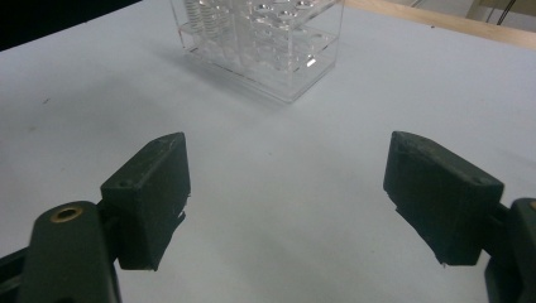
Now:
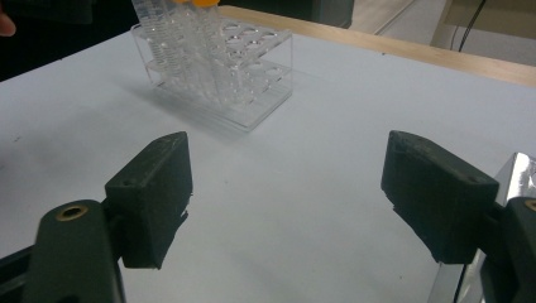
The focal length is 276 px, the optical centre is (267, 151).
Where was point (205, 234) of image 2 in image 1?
[250, 208]
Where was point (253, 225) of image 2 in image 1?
[301, 201]
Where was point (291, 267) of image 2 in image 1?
[346, 248]
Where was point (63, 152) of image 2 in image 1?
[93, 116]
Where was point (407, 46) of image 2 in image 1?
[455, 20]
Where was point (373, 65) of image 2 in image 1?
[422, 38]
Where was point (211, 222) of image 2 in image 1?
[256, 196]
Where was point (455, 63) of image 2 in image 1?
[512, 40]
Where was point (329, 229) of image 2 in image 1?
[386, 210]
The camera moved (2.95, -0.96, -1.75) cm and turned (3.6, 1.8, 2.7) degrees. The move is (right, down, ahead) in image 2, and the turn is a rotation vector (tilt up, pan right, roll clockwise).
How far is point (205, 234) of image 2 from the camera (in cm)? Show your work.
Match in image 1: (250, 208)
Lens distortion: small
Corrected for the turn = (250, 208) rotated by (-3.6, -1.8, -2.7) degrees = (244, 227)
Parallax in x = 244 - 205 = 39 px
Pixels from centre = 244 - 267 = -23 px
Depth = (focal length · move right - pixels from centre · move ahead) / parallax = (276 · 2.95 - (-23) · (-1.75)) / 39 = (814.2 - 40.25) / 39 = 773.95 / 39 = 19.8 cm
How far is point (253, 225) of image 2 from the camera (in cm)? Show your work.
Match in image 1: (301, 201)
Lens distortion: small
Corrected for the turn = (301, 201) rotated by (-3.6, -1.8, -2.7) degrees = (295, 217)
Parallax in x = 295 - 253 = 42 px
Pixels from centre = 295 - 267 = 28 px
Depth = (focal length · move right - pixels from centre · move ahead) / parallax = (276 · 2.95 - 28 · (-1.75)) / 42 = (814.2 - (-49)) / 42 = 863.2 / 42 = 20.6 cm
